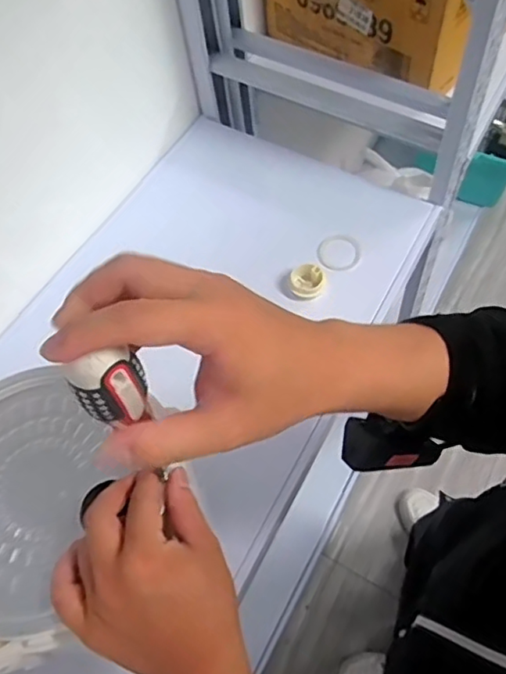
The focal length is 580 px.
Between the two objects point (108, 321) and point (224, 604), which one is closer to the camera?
point (108, 321)

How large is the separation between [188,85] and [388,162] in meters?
0.960

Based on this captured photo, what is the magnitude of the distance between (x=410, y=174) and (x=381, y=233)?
92.6cm

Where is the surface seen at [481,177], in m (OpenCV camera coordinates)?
(0.702, -0.490, 1.705)

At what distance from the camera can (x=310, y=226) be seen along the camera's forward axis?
80.1 centimetres

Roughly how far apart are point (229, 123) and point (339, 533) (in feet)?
3.466

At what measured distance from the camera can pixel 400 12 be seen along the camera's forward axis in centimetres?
78.1

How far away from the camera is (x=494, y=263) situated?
203.9 centimetres

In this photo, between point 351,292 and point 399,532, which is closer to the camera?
point 351,292

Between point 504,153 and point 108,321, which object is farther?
point 504,153

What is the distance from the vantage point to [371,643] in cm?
142.8

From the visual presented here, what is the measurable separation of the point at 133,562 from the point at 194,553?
44mm

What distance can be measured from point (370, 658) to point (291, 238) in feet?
3.442

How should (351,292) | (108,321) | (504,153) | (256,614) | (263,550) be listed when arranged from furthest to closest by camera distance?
(504,153) > (256,614) > (351,292) > (263,550) > (108,321)

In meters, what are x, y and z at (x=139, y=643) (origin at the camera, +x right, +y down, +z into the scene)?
(-0.068, 0.186, 0.387)

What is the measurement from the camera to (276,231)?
0.799m

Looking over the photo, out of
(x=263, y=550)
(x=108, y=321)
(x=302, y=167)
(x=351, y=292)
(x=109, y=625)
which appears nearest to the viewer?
(x=108, y=321)

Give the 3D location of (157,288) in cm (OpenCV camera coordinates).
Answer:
(-4.7, -2.5, 29.9)

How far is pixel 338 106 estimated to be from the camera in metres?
0.794

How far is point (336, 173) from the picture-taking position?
0.842m

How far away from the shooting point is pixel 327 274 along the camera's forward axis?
29.38 inches

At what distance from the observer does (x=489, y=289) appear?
2.018m

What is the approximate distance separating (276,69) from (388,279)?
14.51 inches
